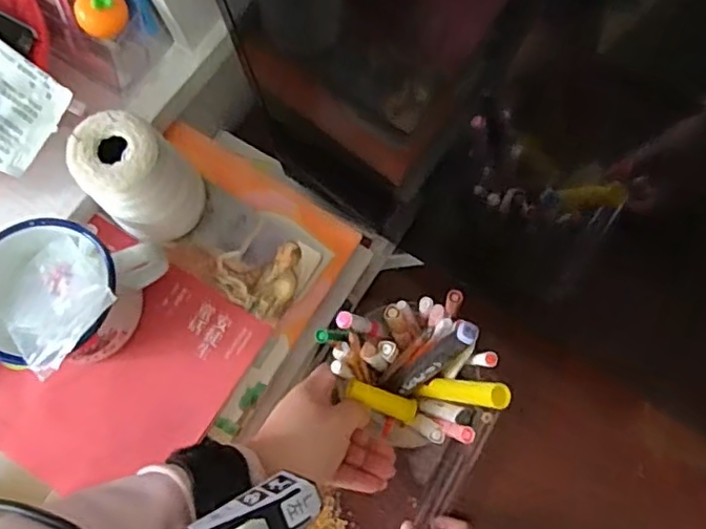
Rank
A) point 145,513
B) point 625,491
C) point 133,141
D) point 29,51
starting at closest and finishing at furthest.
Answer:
point 145,513
point 133,141
point 29,51
point 625,491

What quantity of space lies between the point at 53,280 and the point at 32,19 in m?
0.177

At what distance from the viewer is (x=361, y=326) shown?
0.470 meters

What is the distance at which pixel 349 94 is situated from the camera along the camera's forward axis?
509 millimetres

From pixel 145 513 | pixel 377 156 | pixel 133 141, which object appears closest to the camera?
pixel 145 513

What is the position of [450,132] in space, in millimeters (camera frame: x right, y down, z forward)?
(85, -115, 551)

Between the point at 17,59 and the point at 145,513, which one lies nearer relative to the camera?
the point at 145,513

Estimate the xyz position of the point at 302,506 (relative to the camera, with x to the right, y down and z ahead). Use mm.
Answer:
(-26, 125, 347)

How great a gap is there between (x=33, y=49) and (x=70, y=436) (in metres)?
0.259

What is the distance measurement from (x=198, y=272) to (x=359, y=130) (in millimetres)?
166

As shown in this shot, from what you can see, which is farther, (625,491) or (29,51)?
(625,491)

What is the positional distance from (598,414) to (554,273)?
0.135 metres

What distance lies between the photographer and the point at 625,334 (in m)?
0.589

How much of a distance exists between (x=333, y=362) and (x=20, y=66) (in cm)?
27.7

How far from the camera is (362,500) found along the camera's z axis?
577 mm

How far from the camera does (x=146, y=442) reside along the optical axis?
1.523ft

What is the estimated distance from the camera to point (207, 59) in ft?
1.581

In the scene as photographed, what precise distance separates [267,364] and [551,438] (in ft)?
0.940

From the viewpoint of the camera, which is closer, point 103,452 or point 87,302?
point 87,302

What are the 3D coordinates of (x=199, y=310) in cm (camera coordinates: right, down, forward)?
(-10.9, 3.2, 47.1)

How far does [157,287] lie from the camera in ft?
1.533

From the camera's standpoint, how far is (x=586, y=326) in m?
0.604

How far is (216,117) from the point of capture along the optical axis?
644 millimetres
